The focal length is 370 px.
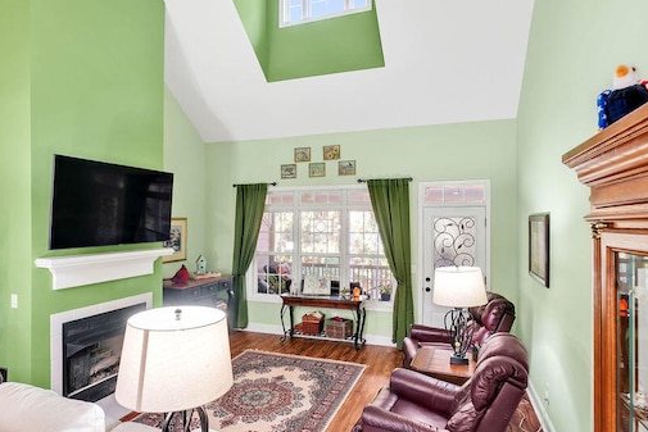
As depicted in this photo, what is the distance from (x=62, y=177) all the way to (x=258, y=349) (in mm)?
3260

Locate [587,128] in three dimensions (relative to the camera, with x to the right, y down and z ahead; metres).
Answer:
(1.54, -0.51, 2.22)

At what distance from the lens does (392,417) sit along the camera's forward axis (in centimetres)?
220

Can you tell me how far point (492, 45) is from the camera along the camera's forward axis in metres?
4.19

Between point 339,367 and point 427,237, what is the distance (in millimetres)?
2090

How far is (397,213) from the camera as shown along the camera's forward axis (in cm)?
519

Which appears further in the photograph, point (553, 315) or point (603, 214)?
point (553, 315)

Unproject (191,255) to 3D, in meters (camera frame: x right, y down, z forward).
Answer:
(-2.09, 0.64, 5.90)

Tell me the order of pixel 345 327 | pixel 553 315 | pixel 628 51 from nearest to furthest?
1. pixel 628 51
2. pixel 553 315
3. pixel 345 327

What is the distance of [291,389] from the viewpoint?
3.82 meters

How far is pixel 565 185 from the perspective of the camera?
8.73ft

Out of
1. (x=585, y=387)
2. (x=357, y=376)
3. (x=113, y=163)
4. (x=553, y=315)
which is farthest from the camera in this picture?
(x=357, y=376)

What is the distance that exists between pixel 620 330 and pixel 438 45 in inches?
155

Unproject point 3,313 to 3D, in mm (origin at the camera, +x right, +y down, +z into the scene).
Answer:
(-2529, 775, 2914)

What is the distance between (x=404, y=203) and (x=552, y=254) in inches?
92.4

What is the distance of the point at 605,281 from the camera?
3.66ft

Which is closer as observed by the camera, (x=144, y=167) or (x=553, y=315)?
(x=553, y=315)

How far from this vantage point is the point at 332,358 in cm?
476

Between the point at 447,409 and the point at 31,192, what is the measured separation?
3.46m

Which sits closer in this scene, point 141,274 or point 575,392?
point 575,392

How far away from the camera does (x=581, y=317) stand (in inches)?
88.9

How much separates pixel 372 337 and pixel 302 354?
1096mm

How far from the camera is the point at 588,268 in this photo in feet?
7.04
